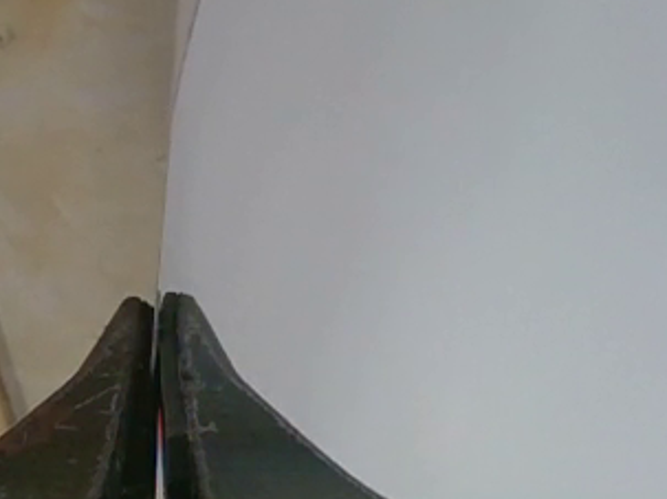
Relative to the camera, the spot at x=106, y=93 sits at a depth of 0.264 m.
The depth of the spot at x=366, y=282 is 0.269 m.
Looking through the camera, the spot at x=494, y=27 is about 0.253 m away.
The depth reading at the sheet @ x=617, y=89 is 0.259 m.
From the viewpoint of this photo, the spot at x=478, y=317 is 0.273 m away.
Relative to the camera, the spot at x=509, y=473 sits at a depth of 0.285 m.
